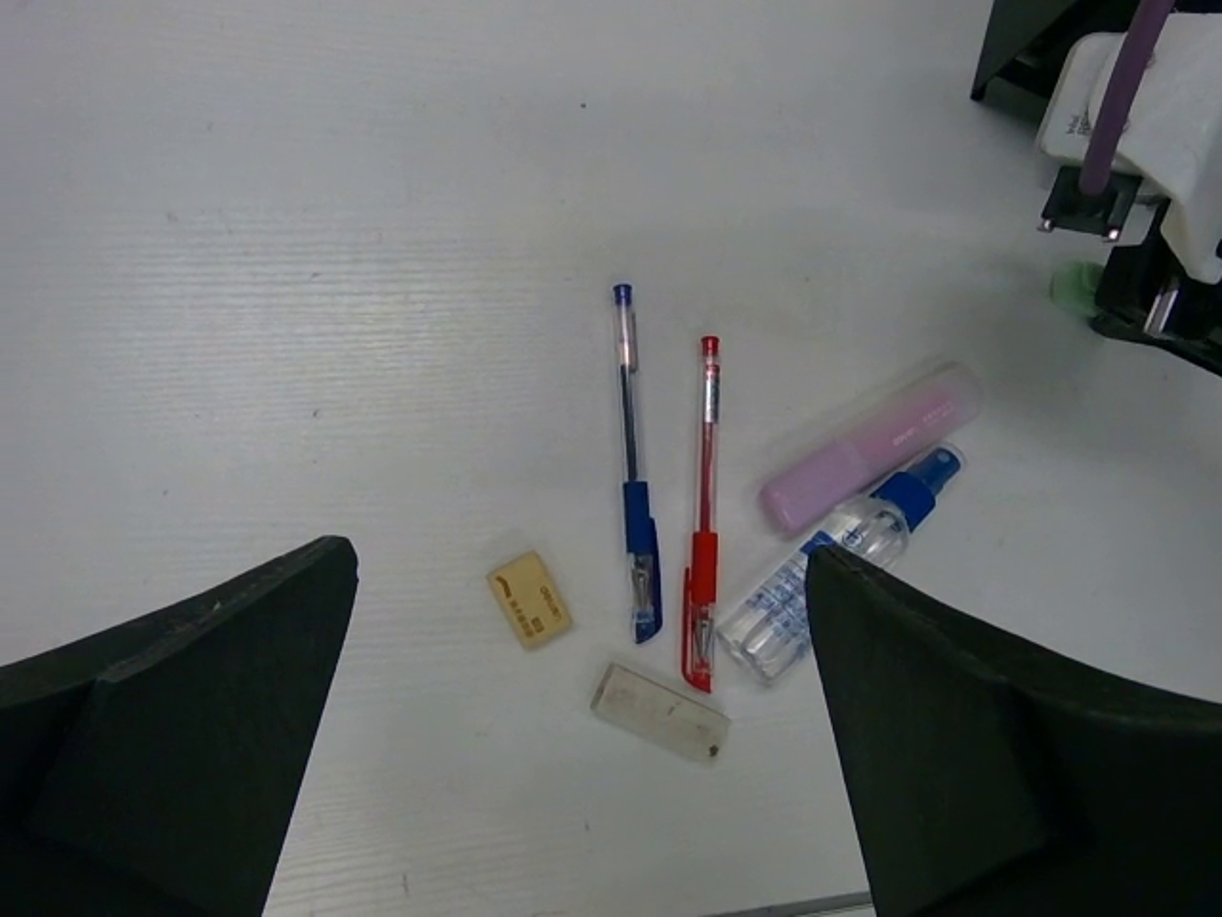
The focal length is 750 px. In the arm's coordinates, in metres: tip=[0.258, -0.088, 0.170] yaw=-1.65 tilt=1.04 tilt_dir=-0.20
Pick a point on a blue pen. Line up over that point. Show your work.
Blue pen: at (638, 524)
Spot straight below the gripper: (515, 565)
Gap right in the picture ≈ 0.049 m
Gap up in the picture ≈ 0.017 m
Picture right, in the arm's axes = (cos(yaw), sin(yaw)) = (cos(-1.65), sin(-1.65)) = (-0.079, -0.997)
Picture up, in the arm's axes = (-sin(yaw), cos(yaw)) = (0.997, -0.079)
Move = gap right * picture right + gap up * picture up = 0.049 * (-0.079, -0.997) + 0.017 * (0.997, -0.079) = (0.013, -0.050) m
Goal = tip + move = (0.258, -0.088) + (0.013, -0.050) = (0.271, -0.138) m
Length of the move = sqrt(0.013^2 + (-0.050)^2) = 0.052 m
Lined up to begin with (within 0.02 m)? 0.052 >= 0.02, so no
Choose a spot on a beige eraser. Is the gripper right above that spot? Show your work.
Beige eraser: at (527, 597)
Spot straight below the gripper: (515, 565)
Gap right in the picture ≈ 0.005 m
Gap up in the picture ≈ -0.013 m
Picture right, in the arm's axes = (cos(yaw), sin(yaw)) = (cos(-1.65), sin(-1.65)) = (-0.079, -0.997)
Picture up, in the arm's axes = (-sin(yaw), cos(yaw)) = (0.997, -0.079)
Move = gap right * picture right + gap up * picture up = 0.005 * (-0.079, -0.997) + (-0.013) * (0.997, -0.079) = (-0.013, -0.004) m
Goal = tip + move = (0.258, -0.088) + (-0.013, -0.004) = (0.245, -0.092) m
Length of the move = sqrt((-0.013)^2 + (-0.004)^2) = 0.014 m
Lined up (within 0.02 m)? 0.014 < 0.02, so yes
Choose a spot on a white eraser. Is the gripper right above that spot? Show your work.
White eraser: at (638, 705)
Spot straight below the gripper: (515, 565)
Gap right in the picture ≈ 0.049 m
Gap up in the picture ≈ -0.054 m
Picture right, in the arm's axes = (cos(yaw), sin(yaw)) = (cos(-1.65), sin(-1.65)) = (-0.079, -0.997)
Picture up, in the arm's axes = (-sin(yaw), cos(yaw)) = (0.997, -0.079)
Move = gap right * picture right + gap up * picture up = 0.049 * (-0.079, -0.997) + (-0.054) * (0.997, -0.079) = (-0.058, -0.045) m
Goal = tip + move = (0.258, -0.088) + (-0.058, -0.045) = (0.200, -0.133) m
Length of the move = sqrt((-0.058)^2 + (-0.045)^2) = 0.073 m
Lined up (within 0.02 m)? 0.073 >= 0.02, so no
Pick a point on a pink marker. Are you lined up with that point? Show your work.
Pink marker: at (936, 405)
Spot straight below the gripper: (515, 565)
Gap right in the picture ≈ 0.182 m
Gap up in the picture ≈ 0.071 m
Picture right, in the arm's axes = (cos(yaw), sin(yaw)) = (cos(-1.65), sin(-1.65)) = (-0.079, -0.997)
Picture up, in the arm's axes = (-sin(yaw), cos(yaw)) = (0.997, -0.079)
Move = gap right * picture right + gap up * picture up = 0.182 * (-0.079, -0.997) + 0.071 * (0.997, -0.079) = (0.056, -0.187) m
Goal = tip + move = (0.258, -0.088) + (0.056, -0.187) = (0.314, -0.275) m
Length of the move = sqrt(0.056^2 + (-0.187)^2) = 0.195 m
Lined up (within 0.02 m)? 0.195 >= 0.02, so no
